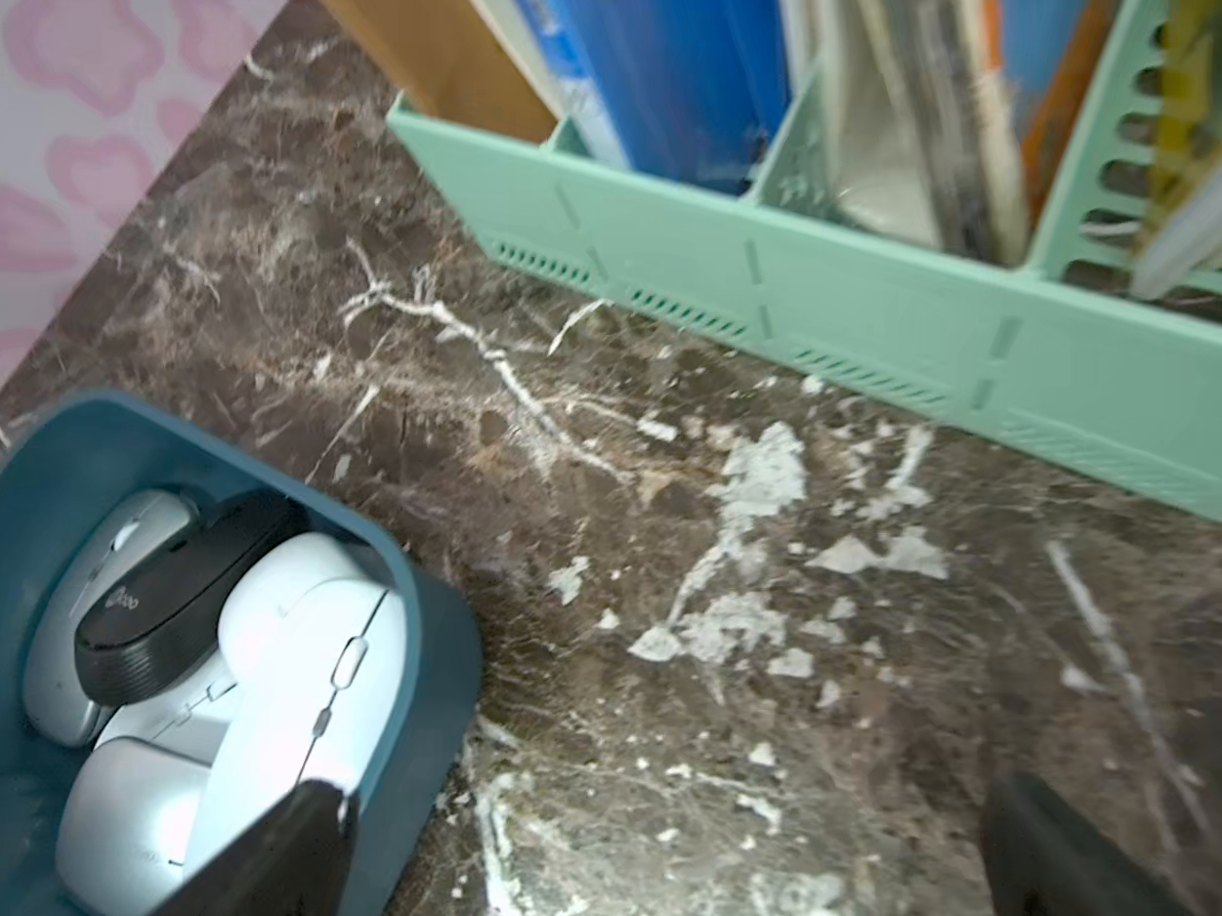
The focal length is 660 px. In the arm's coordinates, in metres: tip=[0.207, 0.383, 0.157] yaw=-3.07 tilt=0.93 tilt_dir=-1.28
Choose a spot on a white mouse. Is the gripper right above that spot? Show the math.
White mouse: at (322, 687)
Where the gripper would land: (780, 789)
Gap right in the picture: about -0.139 m
Gap up in the picture: about 0.027 m
Picture right, in the arm's axes = (cos(yaw), sin(yaw)) = (cos(-3.07), sin(-3.07)) = (-0.997, -0.072)
Picture up, in the arm's axes = (-sin(yaw), cos(yaw)) = (0.072, -0.997)
Move = gap right * picture right + gap up * picture up = -0.139 * (-0.997, -0.072) + 0.027 * (0.072, -0.997) = (0.141, -0.017) m
New position = tip + move = (0.207, 0.383) + (0.141, -0.017) = (0.348, 0.366) m
Length of the move = sqrt(0.141^2 + (-0.017)^2) = 0.142 m
Lined up (within 0.02 m)? 0.142 >= 0.02, so no
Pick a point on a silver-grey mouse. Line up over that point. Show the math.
Silver-grey mouse: at (133, 800)
Where the gripper would land: (780, 789)
Gap right in the picture: about -0.223 m
Gap up in the picture: about -0.006 m
Picture right, in the arm's axes = (cos(yaw), sin(yaw)) = (cos(-3.07), sin(-3.07)) = (-0.997, -0.072)
Picture up, in the arm's axes = (-sin(yaw), cos(yaw)) = (0.072, -0.997)
Move = gap right * picture right + gap up * picture up = -0.223 * (-0.997, -0.072) + (-0.006) * (0.072, -0.997) = (0.222, 0.022) m
New position = tip + move = (0.207, 0.383) + (0.222, 0.022) = (0.429, 0.405) m
Length of the move = sqrt(0.222^2 + 0.022^2) = 0.223 m
Lined up before moving (within 0.02 m)? 0.223 >= 0.02, so no
